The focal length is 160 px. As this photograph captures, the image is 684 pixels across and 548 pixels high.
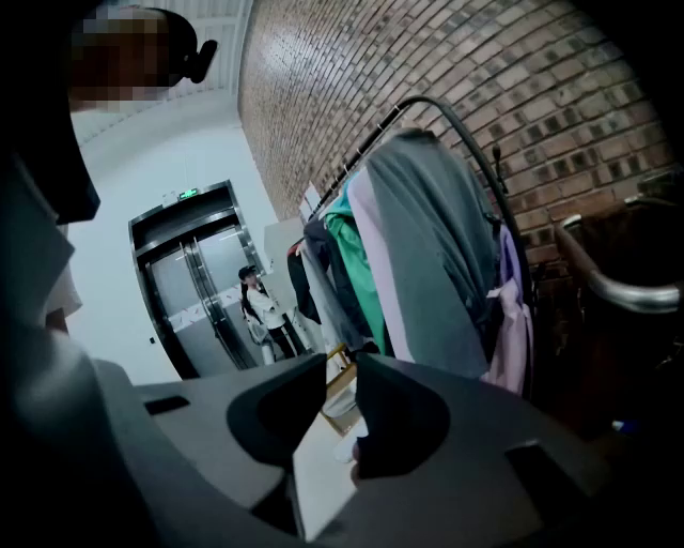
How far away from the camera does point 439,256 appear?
0.909ft

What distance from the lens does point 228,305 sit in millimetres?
2479

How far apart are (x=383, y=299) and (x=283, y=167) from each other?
73.51 inches

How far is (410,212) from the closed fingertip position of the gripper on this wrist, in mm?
261

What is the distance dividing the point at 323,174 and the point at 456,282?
115.3 cm

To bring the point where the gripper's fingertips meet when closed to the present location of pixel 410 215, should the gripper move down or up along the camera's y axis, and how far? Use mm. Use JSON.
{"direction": "up", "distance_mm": 147}

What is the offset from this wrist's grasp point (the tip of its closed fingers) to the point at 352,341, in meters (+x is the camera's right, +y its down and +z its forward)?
(0.049, 0.220, 0.491)

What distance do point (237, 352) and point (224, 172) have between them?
10.890 feet

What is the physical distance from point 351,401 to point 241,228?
10.139 feet

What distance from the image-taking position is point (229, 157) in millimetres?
2354

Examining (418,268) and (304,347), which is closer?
(418,268)

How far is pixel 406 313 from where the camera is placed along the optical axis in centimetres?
29.1

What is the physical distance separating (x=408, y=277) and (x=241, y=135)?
4.209m

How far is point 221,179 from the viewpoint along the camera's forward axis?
7.571ft

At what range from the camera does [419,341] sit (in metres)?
0.285

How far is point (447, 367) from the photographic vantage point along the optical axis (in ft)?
0.871

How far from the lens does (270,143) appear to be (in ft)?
5.136

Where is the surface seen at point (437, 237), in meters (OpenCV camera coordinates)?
(0.189, -0.068, 0.285)

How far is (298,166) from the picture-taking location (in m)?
1.301

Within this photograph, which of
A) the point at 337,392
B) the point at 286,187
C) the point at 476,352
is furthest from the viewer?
the point at 286,187

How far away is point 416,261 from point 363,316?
417mm

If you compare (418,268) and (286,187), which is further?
(286,187)

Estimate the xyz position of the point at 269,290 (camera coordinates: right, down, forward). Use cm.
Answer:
(-72.0, 18.8, 153.6)

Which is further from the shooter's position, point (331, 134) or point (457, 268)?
point (331, 134)

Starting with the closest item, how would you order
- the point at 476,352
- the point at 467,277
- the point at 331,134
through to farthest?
the point at 476,352
the point at 467,277
the point at 331,134

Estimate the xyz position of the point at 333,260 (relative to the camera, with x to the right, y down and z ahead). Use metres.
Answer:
(-0.029, -0.044, 0.621)

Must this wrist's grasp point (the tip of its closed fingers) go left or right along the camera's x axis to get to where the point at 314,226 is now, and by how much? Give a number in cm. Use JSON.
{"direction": "left", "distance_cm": 9.4}
